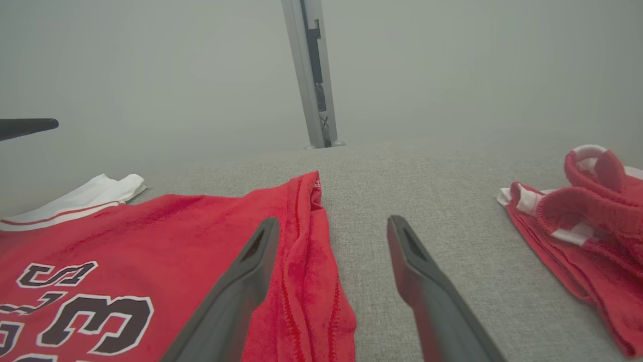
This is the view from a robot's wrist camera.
Kindly provide the distance between the spot at pixel (431,142) and the spot at pixel (548,32). I need it in centimetres. Digits only.
44.7
What's the camera depth reading for the spot at pixel (431,142), in centimetres? Digits only.
36.0
Can you see whether the spot at pixel (74,29) or the spot at pixel (233,167) is farther from the camera?
spot at pixel (74,29)
Tell me: the spot at pixel (167,63) or the spot at pixel (237,151), which is nearer the camera?
spot at pixel (167,63)
Give the depth of the spot at pixel (548,32) relative to the camera. I need it in centimetres. Digits only.
54.3
Tell me the distance from the viewpoint to the spot at pixel (333,51). I need it in centimetres. Digits only.
59.3
What is the true 3D distance from the spot at pixel (74,29) to the spot at pixel (167,63), in centimetres? Digits only.
19.7
How far is it from the spot at pixel (237,151) over to the spot at pixel (233,167), in centimetres? Digits only.
36.7
